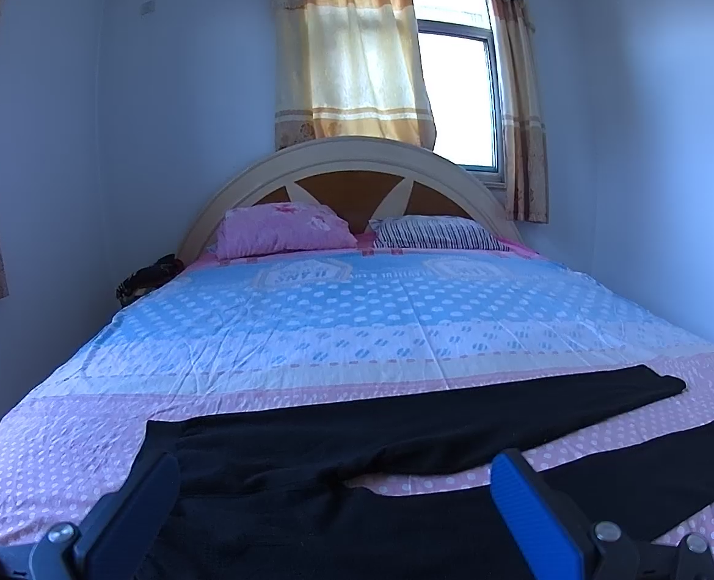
Give the pixel coordinates of any curtains. Answer n/a if you can't see it.
=> (350, 46)
Point to the bedsheet. Answer n/a if you can't see it.
=> (331, 320)
Point to the pants, then give the depth in centimeters. Answer n/a if you can't see it.
=> (404, 545), 26 centimetres
